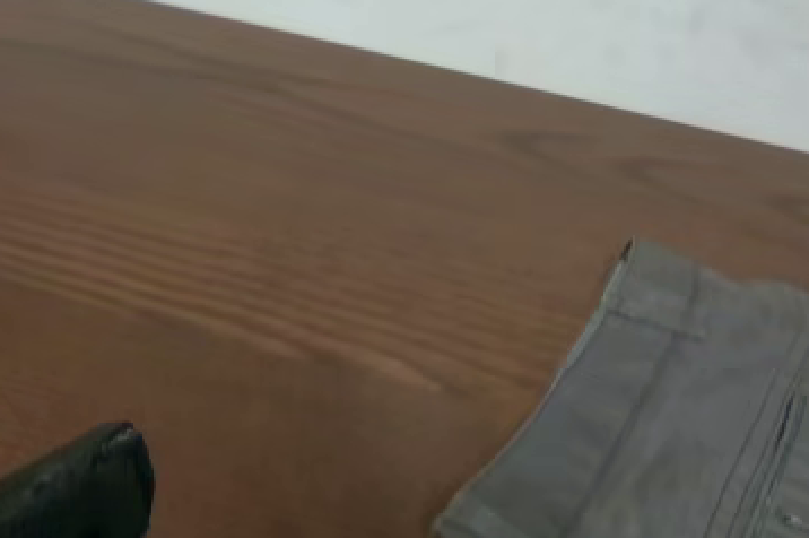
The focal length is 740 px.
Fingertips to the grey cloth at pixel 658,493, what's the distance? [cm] about 22.7 cm
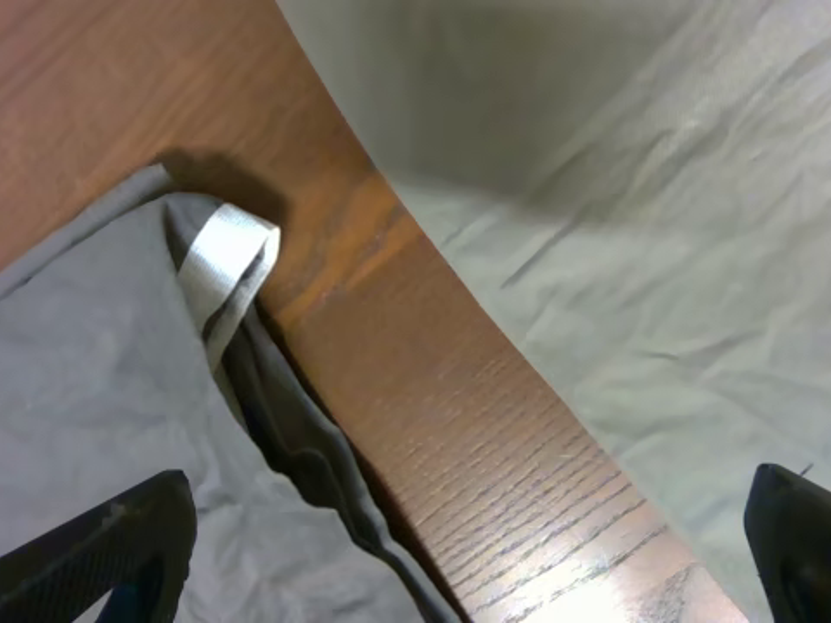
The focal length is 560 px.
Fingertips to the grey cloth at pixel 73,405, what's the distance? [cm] about 25.8 cm
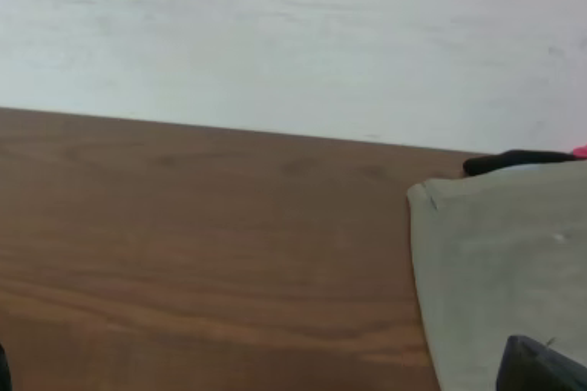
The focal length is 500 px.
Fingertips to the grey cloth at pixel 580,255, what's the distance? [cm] about 35.5 cm
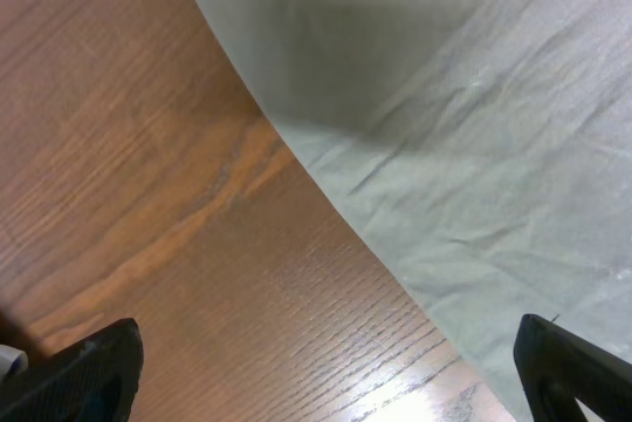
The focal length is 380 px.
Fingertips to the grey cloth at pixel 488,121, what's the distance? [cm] about 16.8 cm
